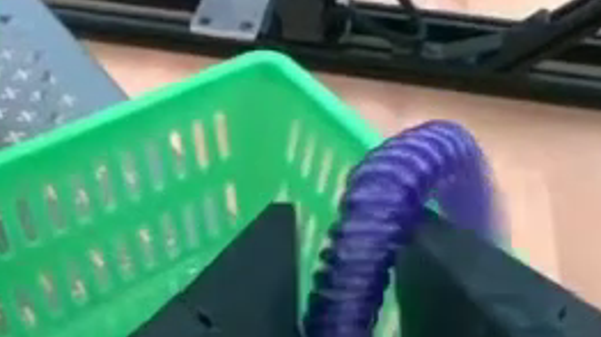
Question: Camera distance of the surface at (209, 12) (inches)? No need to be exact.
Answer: 21in

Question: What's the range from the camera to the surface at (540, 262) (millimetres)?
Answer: 425mm

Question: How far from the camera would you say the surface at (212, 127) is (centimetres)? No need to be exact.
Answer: 20cm

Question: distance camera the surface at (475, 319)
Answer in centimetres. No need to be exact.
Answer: 8cm

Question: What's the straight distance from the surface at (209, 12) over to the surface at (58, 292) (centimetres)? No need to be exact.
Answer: 38cm

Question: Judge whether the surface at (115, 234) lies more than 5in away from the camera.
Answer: Yes

